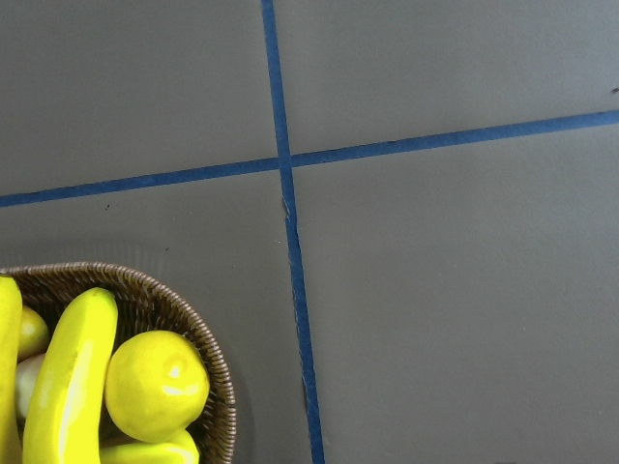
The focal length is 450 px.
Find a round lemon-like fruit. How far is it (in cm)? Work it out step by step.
Position in the image: (156, 385)
Edge pixels: (127, 341), (182, 429)
Span in the image = √((182 - 127)² + (429 - 341)²) = 104 px
Real span ≈ 7.3 cm
Depth = focal length × real span / span in the image = 450 × 7.3 / 104 = 31.6 cm
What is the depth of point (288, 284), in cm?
36.8
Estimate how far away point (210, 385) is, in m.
0.339
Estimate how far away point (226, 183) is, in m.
0.375
